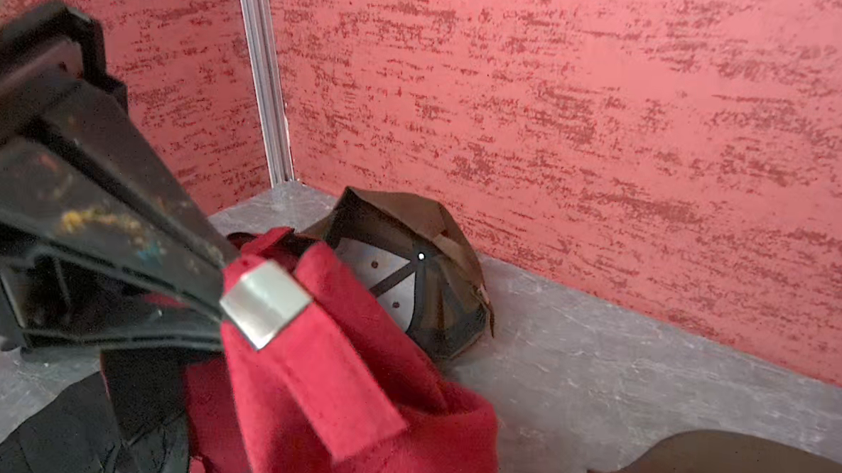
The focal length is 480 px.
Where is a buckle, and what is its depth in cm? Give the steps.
Position in the image: (264, 302)
Opposite edges: (236, 327), (291, 275)
Size in the image = sqrt((291 - 236)^2 + (327 - 275)^2) = 76 px
Actual size ≈ 1.8 cm
Depth = focal length * actual size / size in the image = 480 * 1.8 / 76 = 11.4 cm
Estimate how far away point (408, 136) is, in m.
0.715
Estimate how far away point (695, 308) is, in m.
0.537
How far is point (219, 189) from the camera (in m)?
0.878
